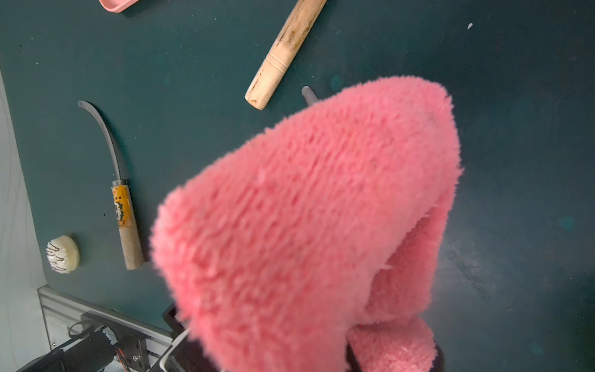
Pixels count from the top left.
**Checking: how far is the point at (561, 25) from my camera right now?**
161 millimeters

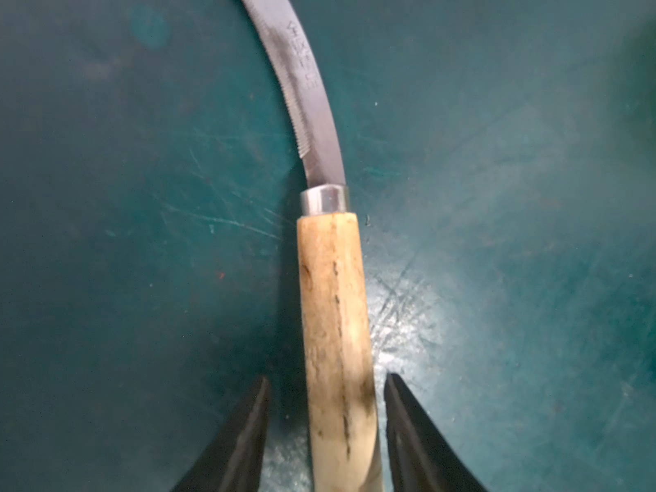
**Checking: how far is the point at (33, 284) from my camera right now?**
82 millimeters

